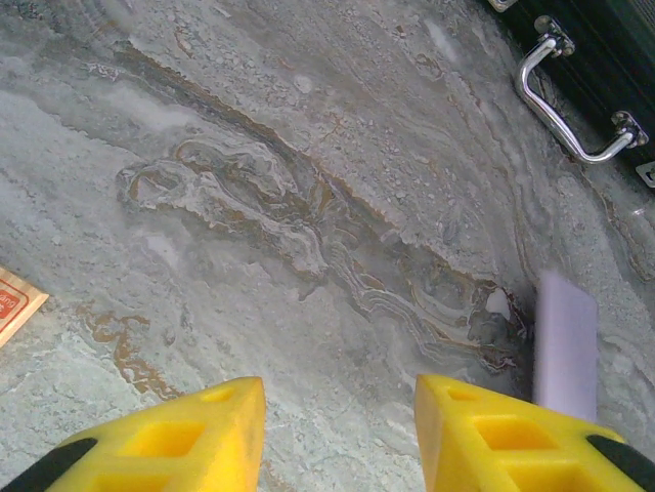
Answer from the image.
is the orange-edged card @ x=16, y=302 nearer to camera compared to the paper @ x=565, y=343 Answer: yes
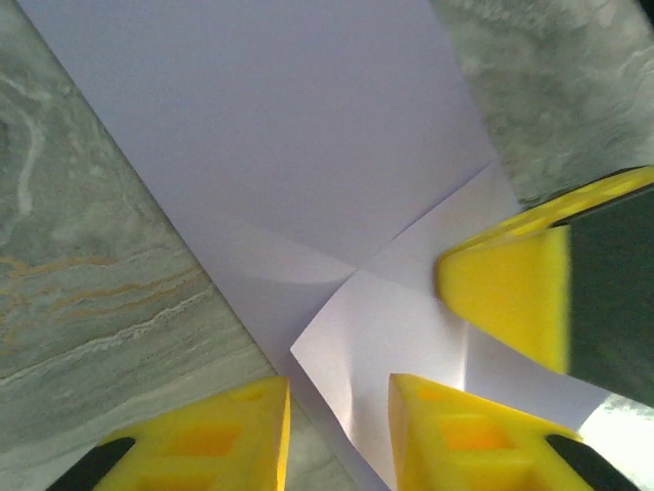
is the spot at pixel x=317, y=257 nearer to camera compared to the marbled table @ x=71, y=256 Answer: no
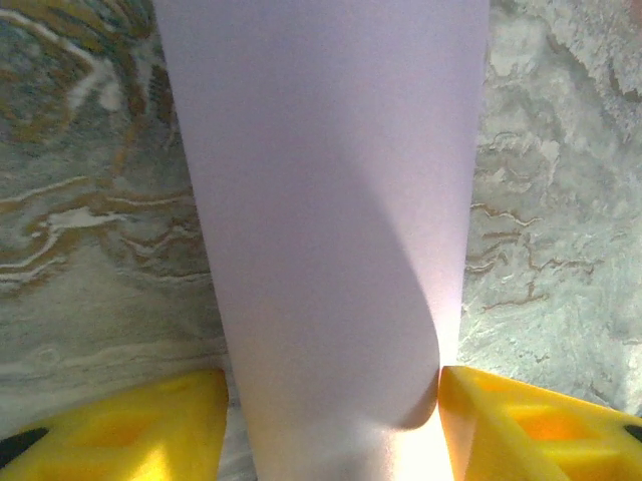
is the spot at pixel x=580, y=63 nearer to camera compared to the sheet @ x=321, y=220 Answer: no
